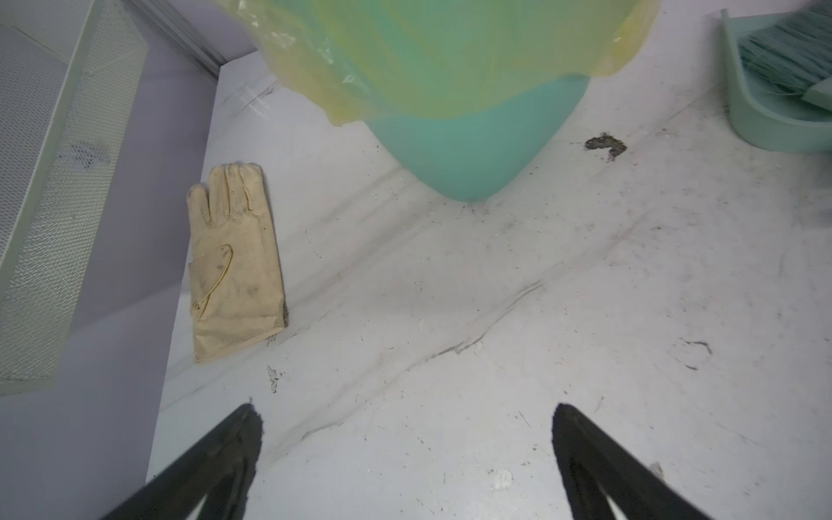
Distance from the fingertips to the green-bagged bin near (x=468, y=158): 166 mm.
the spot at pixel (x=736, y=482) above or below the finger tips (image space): Below.
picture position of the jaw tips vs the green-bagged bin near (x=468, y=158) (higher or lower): Lower.
